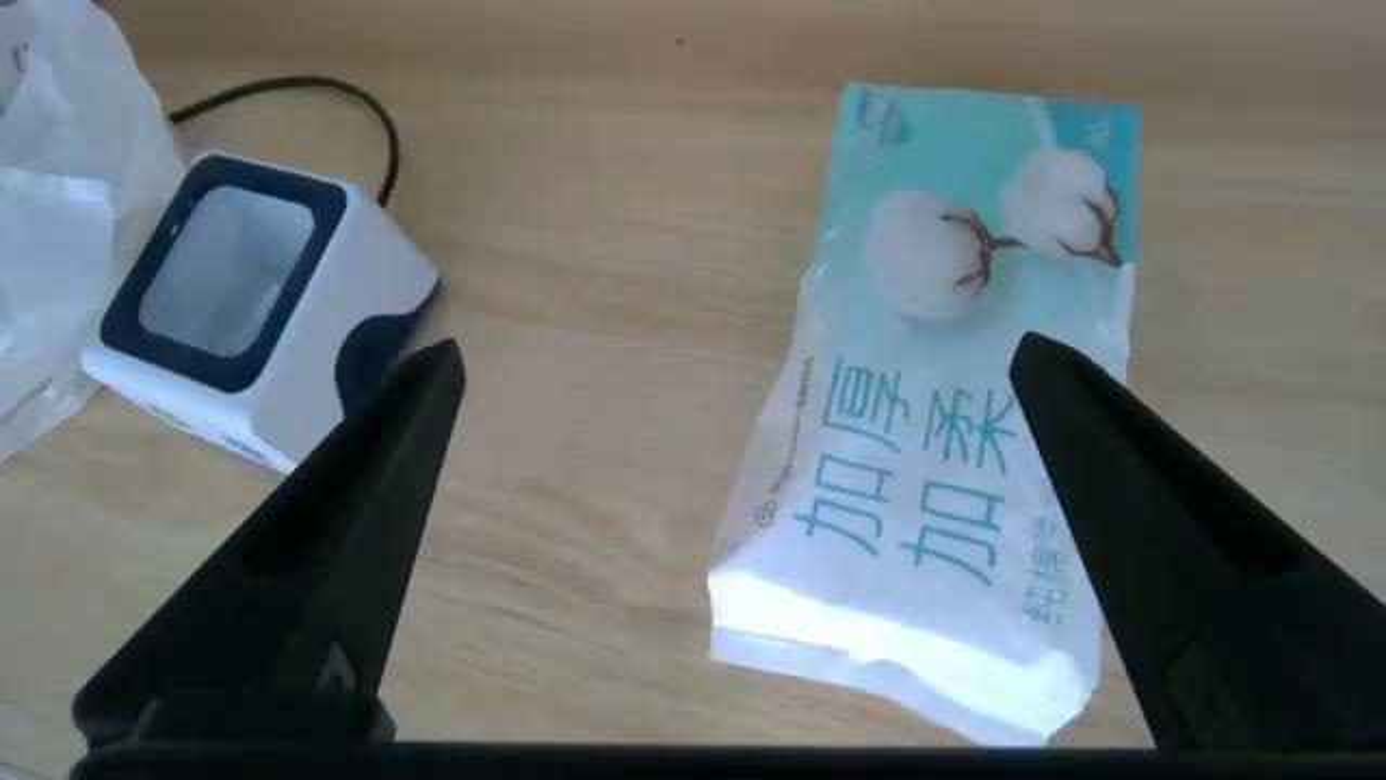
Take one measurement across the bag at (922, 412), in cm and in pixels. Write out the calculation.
Physical span ≈ 21.1 cm
Edges: (896, 700), (952, 92)
Span in the image = √((952 - 896)² + (700 - 92)²) = 611 px
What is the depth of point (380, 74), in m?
0.418
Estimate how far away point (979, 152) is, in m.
0.245
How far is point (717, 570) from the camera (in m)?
0.205
